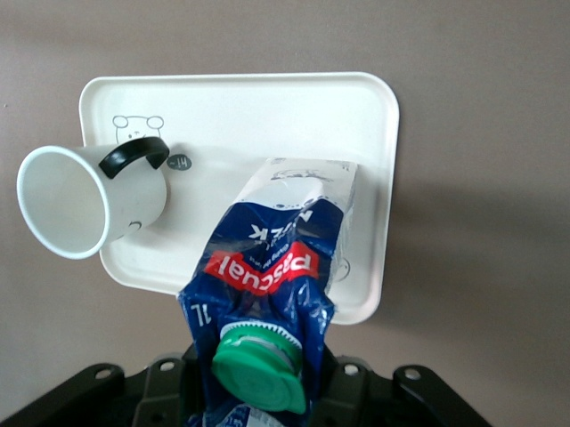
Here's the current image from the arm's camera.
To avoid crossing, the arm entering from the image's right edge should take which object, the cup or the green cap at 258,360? the green cap
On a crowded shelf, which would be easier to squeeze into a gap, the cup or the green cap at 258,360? the green cap
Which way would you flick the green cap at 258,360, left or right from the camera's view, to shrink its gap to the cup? left
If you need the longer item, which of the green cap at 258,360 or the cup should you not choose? the green cap
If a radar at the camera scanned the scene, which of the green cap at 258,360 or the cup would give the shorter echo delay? the green cap
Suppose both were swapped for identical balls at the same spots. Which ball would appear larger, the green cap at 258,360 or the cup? the green cap
